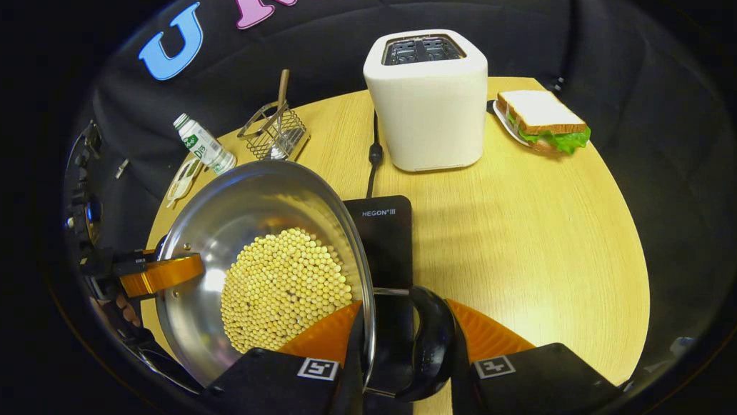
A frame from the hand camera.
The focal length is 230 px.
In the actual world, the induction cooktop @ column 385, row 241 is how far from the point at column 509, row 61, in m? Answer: About 0.700 m.
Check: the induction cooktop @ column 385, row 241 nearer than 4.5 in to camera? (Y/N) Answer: N.
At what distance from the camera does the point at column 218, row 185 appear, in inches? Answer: About 8.1 in.
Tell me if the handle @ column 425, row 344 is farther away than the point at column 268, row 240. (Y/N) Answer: N.
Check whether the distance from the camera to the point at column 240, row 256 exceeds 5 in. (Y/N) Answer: Y.
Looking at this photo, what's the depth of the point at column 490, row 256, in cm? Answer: About 20.7 cm.
